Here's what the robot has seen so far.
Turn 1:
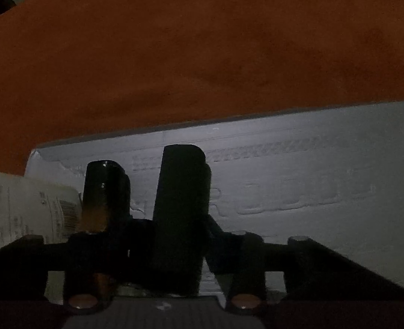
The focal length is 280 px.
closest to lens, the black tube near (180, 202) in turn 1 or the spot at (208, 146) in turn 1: black tube near (180, 202) in turn 1
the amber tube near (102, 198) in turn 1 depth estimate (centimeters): 15.8
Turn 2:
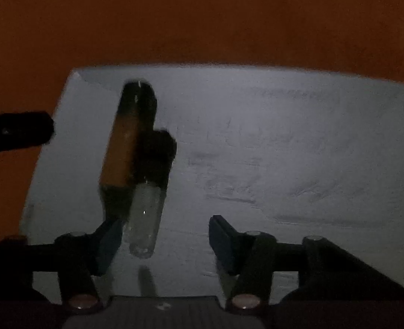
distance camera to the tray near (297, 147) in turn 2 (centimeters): 20.9
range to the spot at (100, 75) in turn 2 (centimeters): 27.1
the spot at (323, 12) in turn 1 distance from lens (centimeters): 26.8
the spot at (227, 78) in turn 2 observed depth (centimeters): 24.1
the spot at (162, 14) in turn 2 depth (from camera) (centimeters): 31.8
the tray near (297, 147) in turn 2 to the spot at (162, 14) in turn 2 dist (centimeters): 24.2
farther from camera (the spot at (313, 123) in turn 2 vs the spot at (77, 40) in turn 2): spot at (77, 40) in turn 2
